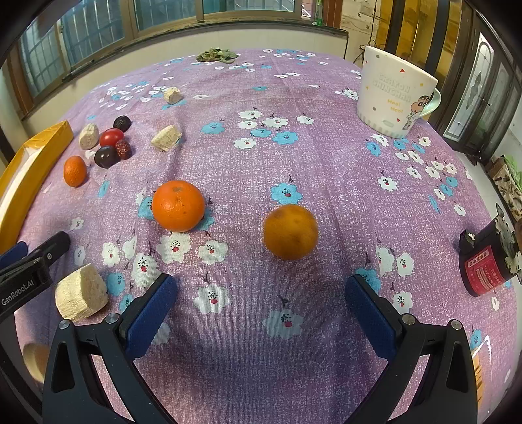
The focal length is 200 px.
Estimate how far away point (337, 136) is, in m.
0.190
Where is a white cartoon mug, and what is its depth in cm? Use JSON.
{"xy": [395, 93], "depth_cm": 15.0}
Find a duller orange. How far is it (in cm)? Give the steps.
Pixel: (290, 231)
Edges: (290, 204), (290, 260)
Span in the image = 260 − 204 = 56 px
True span ≈ 3.1 cm
Depth = focal length × true span / span in the image = 200 × 3.1 / 56 = 11.1 cm
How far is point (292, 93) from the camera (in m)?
0.249
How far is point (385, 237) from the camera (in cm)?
12.4
